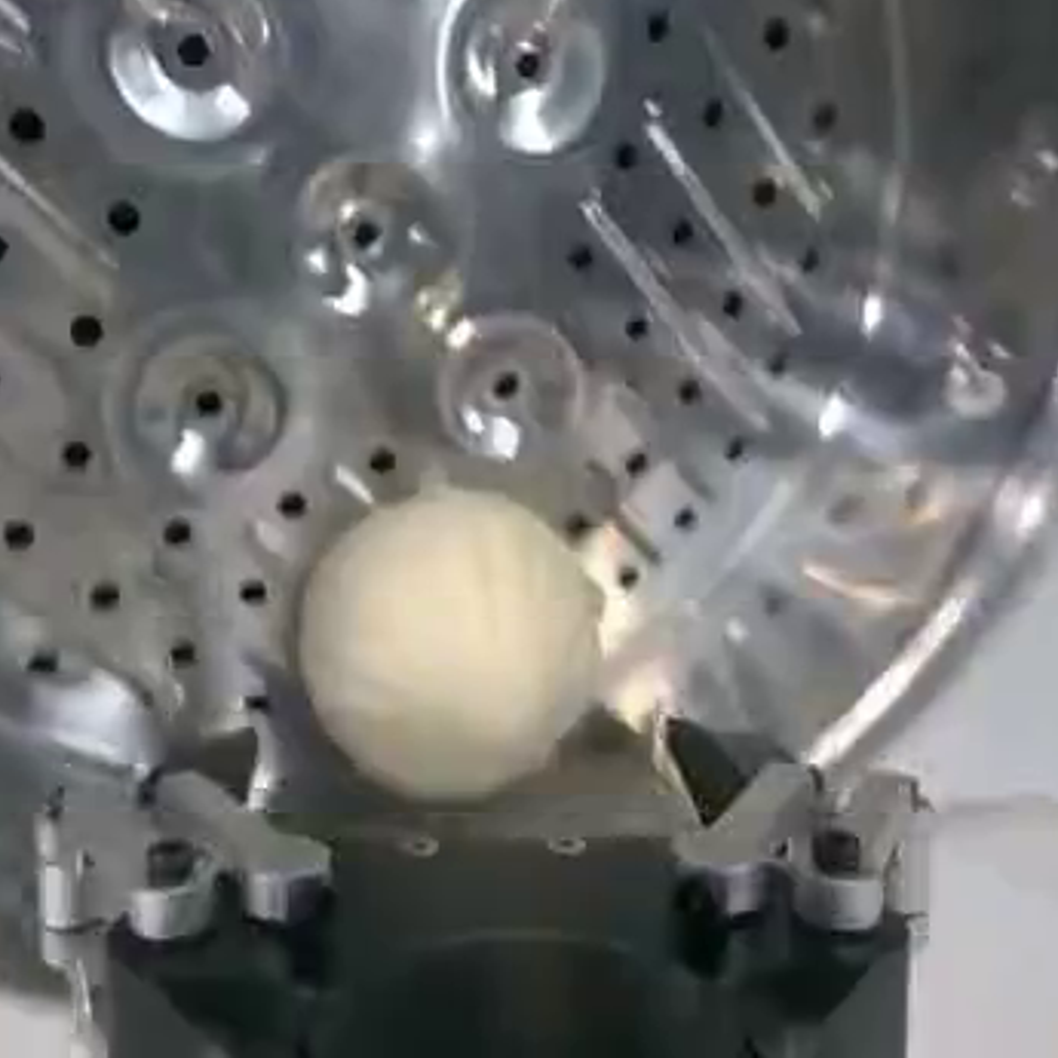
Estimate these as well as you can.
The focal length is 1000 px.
> Compared to 13 cm, is the baozi at <449, 642> wider? True or false?
False
> Depth reading at the baozi at <449, 642>? (Unit: centimeters)
21.7
